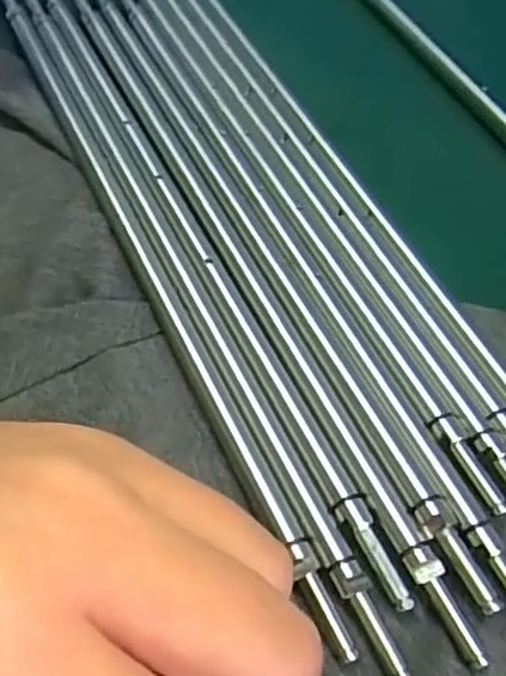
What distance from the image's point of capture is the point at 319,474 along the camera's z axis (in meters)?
0.169

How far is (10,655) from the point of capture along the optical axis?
8.9 cm

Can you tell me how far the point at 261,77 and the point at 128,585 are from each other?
0.211 meters

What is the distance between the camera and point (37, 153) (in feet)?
0.803

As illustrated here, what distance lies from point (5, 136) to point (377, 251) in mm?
133

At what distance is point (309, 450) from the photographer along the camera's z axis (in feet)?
0.568

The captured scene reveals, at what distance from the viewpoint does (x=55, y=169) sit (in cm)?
24.1

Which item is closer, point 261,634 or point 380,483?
point 261,634

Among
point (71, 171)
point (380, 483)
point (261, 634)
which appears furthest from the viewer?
point (71, 171)

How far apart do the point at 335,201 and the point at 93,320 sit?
0.084m

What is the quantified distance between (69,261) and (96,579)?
12.9 cm

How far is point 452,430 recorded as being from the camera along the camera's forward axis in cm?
17.8

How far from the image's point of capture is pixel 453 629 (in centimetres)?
14.9

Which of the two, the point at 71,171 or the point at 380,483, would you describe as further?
the point at 71,171

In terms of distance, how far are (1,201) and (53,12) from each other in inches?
3.97

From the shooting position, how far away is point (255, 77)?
26.7cm

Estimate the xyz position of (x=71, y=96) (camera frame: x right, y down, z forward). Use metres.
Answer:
(-0.062, -0.082, 0.249)

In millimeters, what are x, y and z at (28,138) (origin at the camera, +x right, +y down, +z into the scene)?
(-77, -67, 247)

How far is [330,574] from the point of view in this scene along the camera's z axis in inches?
6.14

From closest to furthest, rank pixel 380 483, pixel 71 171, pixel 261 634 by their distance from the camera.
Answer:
pixel 261 634 < pixel 380 483 < pixel 71 171

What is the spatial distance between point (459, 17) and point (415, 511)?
1.110 feet

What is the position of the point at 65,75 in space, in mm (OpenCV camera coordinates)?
(-66, -91, 257)
